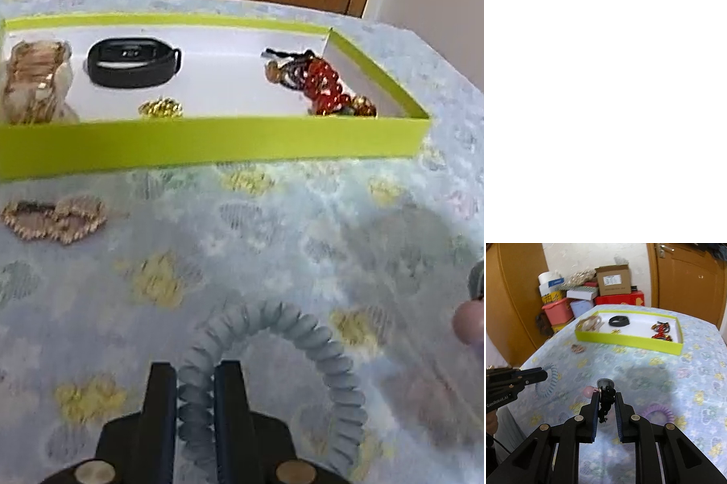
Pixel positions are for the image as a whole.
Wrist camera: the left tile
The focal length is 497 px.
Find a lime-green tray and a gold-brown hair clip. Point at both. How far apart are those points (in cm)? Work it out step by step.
Lime-green tray: at (208, 150), depth: about 26.9 cm
Gold-brown hair clip: at (54, 219), depth: about 22.7 cm
Offset across the image: about 8.3 cm
Depth offset = 26.9 - 22.7 = 4.2 cm
Distance = sqrt(offset across the image^2 + depth offset^2) = sqrt(8.3^2 + 4.2^2) = 9.3 cm
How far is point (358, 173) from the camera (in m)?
0.298
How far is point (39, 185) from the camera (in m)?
0.244
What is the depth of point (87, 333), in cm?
19.0
